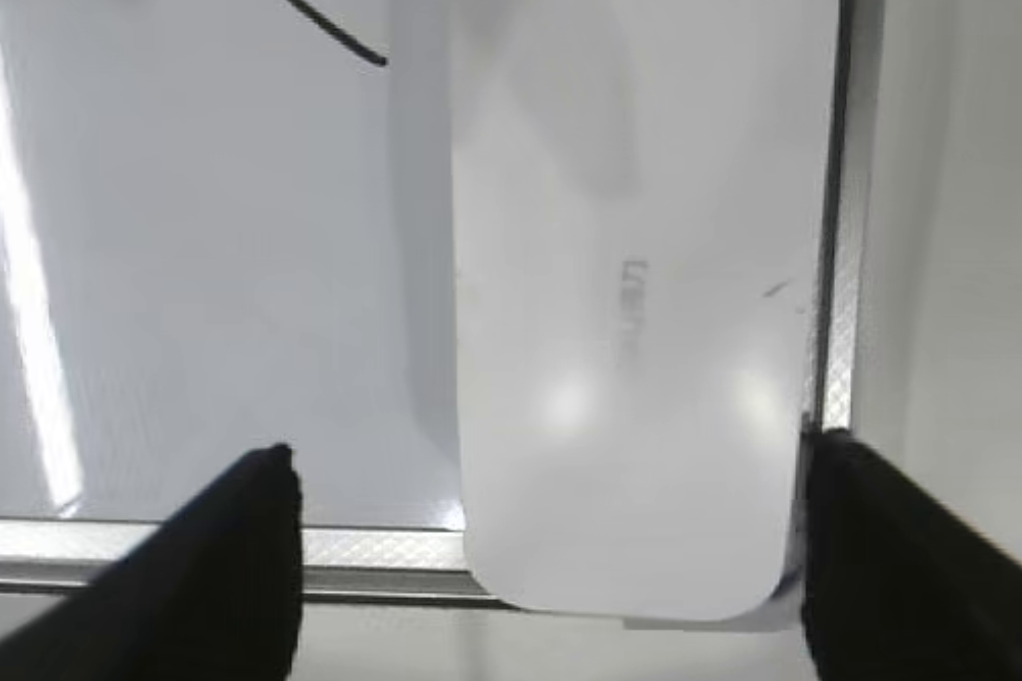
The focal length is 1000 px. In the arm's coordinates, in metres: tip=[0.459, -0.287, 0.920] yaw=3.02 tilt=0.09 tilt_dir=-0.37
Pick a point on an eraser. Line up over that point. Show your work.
Eraser: pixel (635, 255)
Going straight down, the gripper lands at: (570, 324)
Gap right in the image ≈ 0.011 m
Gap up in the image ≈ 0.012 m
Image right, in the arm's axes = (cos(yaw), sin(yaw)) = (cos(3.02), sin(3.02)) = (-0.993, 0.121)
Image up, in the arm's axes = (-sin(yaw), cos(yaw)) = (-0.121, -0.993)
Move = gap right × image right + gap up × image up = 0.011 × (-0.993, 0.121) + 0.012 × (-0.121, -0.993) = (-0.012, -0.011) m
Target = tip + move = (0.459, -0.287) + (-0.012, -0.011) = (0.447, -0.298) m
Distance to move = √((-0.012)² + (-0.011)²) = 0.016 m
Lined up already (within 0.02 m)? 0.016 < 0.02, so yes
